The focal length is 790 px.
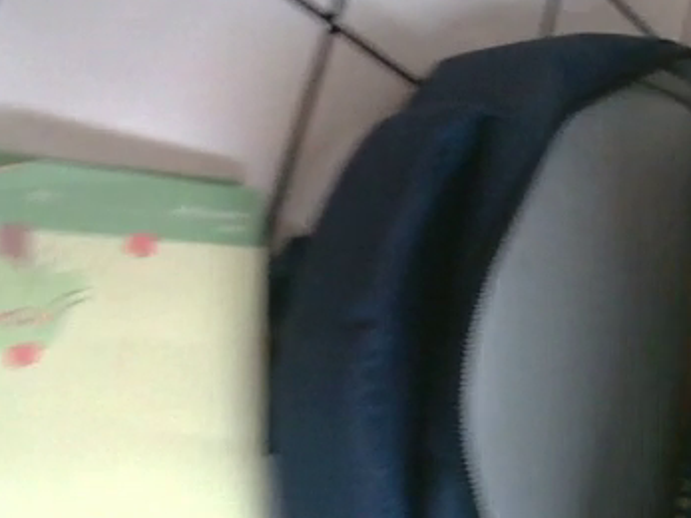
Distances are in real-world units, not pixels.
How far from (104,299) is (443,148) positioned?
0.325ft

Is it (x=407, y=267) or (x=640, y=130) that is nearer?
(x=407, y=267)

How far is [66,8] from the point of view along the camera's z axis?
8.44 inches

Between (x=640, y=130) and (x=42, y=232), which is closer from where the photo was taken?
(x=42, y=232)

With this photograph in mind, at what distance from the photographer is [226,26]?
0.804 ft

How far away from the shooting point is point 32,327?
191 millimetres

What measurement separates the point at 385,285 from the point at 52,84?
10.4 cm

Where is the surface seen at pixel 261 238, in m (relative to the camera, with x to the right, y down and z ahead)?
(-0.025, -0.006, 0.229)

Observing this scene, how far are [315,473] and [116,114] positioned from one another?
114 millimetres

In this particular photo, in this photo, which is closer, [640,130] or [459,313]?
[459,313]

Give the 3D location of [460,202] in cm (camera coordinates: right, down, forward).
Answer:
(3.1, -1.5, 21.9)

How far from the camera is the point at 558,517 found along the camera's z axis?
0.817 ft

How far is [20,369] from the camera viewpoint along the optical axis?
0.622 ft

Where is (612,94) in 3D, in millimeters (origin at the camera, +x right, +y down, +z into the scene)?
(90, -55, 275)

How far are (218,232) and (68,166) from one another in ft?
0.15

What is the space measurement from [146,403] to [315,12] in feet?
0.46

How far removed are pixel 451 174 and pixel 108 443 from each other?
4.61 inches

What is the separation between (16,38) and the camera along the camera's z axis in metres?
0.20

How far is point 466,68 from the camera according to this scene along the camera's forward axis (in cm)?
27.0

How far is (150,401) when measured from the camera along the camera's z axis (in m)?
0.21

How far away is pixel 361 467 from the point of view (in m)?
0.20
